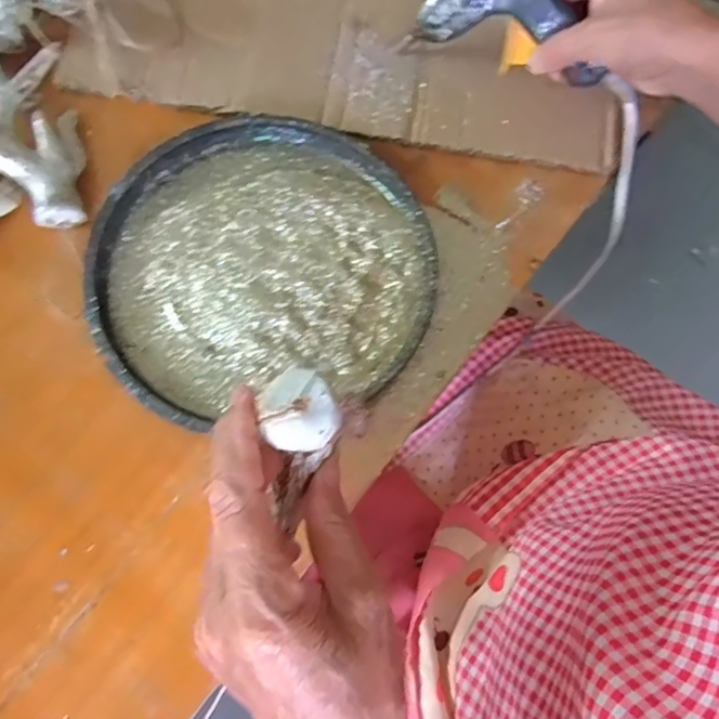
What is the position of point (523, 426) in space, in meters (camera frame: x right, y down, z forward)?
(0.138, 0.056, 0.525)

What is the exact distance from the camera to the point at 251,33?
1.592ft

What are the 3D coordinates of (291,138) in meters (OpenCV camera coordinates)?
(-0.050, -0.163, 0.459)

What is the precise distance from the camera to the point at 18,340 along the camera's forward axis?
16.89 inches

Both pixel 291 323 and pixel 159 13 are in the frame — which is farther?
pixel 159 13

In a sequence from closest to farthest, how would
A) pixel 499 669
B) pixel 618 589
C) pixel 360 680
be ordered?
pixel 360 680, pixel 618 589, pixel 499 669

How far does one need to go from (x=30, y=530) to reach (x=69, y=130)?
11.05 inches

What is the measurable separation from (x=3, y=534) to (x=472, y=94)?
1.473 feet

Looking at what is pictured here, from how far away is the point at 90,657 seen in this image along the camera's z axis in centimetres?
37.0

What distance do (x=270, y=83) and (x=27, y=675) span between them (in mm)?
433

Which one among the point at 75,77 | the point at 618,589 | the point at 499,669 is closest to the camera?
the point at 618,589

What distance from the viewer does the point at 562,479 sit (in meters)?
0.47

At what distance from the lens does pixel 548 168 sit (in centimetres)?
46.9

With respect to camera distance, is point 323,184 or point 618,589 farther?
point 323,184

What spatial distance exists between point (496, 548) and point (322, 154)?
31.8 centimetres

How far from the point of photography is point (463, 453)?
549mm

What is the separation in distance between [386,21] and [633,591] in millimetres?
444

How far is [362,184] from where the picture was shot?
1.508 ft

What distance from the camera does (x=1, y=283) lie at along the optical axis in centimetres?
43.2

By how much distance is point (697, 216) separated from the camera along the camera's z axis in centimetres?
109.6

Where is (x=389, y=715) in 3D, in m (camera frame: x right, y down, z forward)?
(0.011, 0.126, 0.220)

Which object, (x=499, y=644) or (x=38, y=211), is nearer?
(x=499, y=644)

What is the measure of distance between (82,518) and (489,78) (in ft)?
1.41
